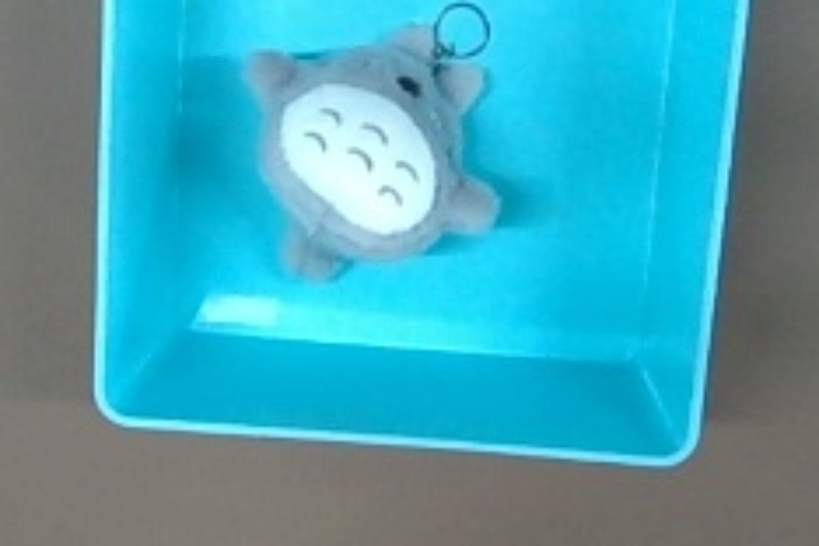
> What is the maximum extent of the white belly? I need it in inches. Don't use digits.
three inches
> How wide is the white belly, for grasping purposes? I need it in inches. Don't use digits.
two inches
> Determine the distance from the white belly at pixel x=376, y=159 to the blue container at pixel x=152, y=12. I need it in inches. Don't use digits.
four inches
